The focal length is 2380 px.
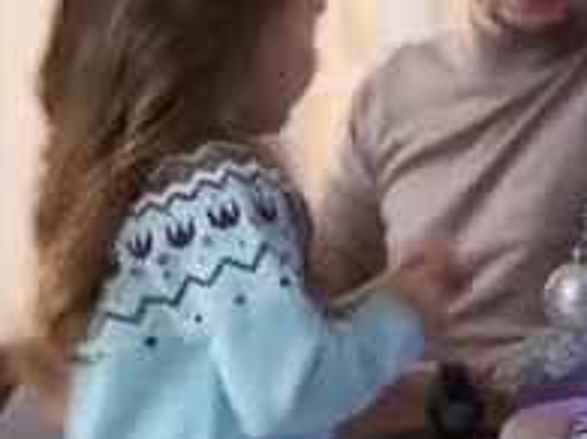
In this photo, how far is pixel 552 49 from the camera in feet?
7.51

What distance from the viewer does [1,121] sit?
508 centimetres

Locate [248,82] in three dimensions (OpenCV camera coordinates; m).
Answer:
(-0.03, -0.10, 1.82)

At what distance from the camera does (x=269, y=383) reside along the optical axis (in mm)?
1709

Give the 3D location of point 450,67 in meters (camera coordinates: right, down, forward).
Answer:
(0.16, -0.15, 2.39)

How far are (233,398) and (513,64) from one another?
0.70 metres

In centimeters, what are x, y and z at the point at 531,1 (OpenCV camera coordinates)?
(23, -21, 226)

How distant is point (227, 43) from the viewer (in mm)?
1807

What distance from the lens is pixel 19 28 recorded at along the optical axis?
5.00 m

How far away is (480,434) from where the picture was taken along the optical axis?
2112mm

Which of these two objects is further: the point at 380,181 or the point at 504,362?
the point at 380,181

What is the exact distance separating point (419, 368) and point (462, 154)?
0.30 meters

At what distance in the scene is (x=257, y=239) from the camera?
1.73m

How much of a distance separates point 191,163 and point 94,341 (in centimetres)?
17

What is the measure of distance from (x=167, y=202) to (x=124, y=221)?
0.04m

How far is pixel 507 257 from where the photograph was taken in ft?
7.33

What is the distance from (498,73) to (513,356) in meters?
0.47

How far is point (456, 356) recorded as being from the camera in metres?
2.23

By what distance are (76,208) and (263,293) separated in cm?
17
